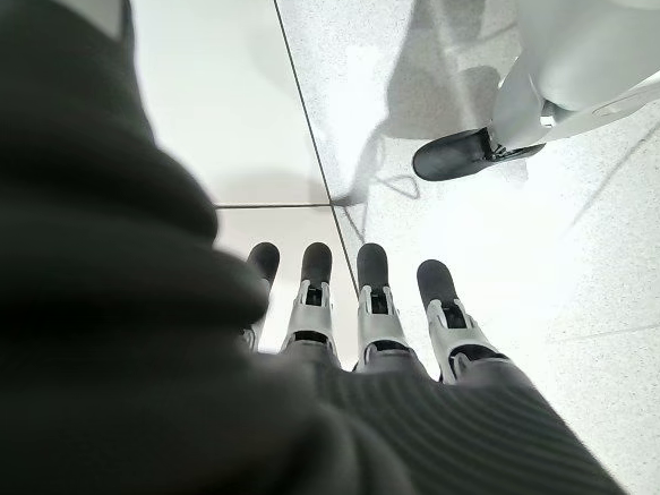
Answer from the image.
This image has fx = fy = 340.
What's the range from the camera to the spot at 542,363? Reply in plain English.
The camera is separated from the spot at 542,363 by 52.0 cm.
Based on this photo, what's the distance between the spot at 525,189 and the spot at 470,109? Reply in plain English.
The distance separating the spot at 525,189 and the spot at 470,109 is roughly 14.4 cm.
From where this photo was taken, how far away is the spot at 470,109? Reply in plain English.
The photo places the spot at 470,109 at a depth of 51.5 cm.
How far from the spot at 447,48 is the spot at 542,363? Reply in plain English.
The straight-line distance between the spot at 542,363 and the spot at 447,48 is 49.2 cm.
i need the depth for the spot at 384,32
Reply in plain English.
As far as I can tell, the spot at 384,32 is 53.2 cm from the camera.
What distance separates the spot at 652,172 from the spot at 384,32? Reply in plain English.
The spot at 652,172 and the spot at 384,32 are 42.5 cm apart.
